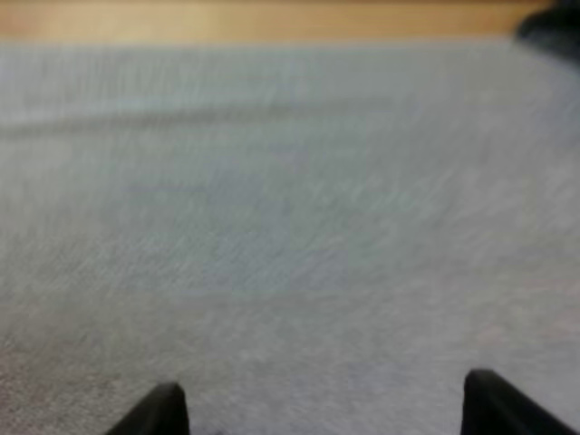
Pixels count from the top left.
**How far back from the lens is the surface at (531,317)? Roughly is fine.**
41 centimetres

**Estimate how far from the lens the surface at (468,364) is. Roughly is fine.**
39 centimetres

**So how far away from us is the surface at (193,403) in this picture? Roughly is fine.**
37 centimetres

**Give me the range from the camera to the surface at (524,314). Roughly is fine.**
41 centimetres

